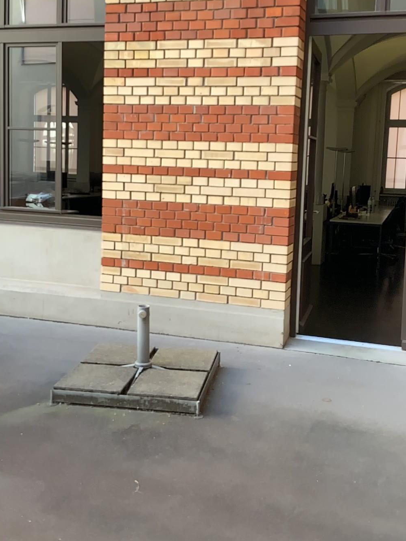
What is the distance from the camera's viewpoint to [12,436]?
3320 millimetres

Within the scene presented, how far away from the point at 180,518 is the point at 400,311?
2888 mm

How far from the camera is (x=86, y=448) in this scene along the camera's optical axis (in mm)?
3216

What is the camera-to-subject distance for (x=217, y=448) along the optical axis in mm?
3268

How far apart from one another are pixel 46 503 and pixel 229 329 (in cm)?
245

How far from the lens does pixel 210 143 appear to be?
4.90 m

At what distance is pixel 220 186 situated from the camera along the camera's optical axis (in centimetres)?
493

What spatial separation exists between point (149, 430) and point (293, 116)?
252 centimetres

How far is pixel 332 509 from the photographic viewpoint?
2.76 meters

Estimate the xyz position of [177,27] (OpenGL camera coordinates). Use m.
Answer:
(-0.20, 1.87, -4.86)

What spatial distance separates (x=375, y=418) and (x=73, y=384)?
1744 millimetres

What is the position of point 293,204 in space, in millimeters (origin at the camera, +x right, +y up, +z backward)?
(676, 493, -4825)

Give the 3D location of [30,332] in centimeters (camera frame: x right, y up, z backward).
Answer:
(-131, -47, -501)

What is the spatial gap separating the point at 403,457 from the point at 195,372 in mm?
1371

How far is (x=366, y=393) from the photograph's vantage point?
4.05 m

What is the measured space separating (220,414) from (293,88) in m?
2.42

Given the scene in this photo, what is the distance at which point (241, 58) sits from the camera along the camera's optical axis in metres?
4.73

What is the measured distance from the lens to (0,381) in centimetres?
405
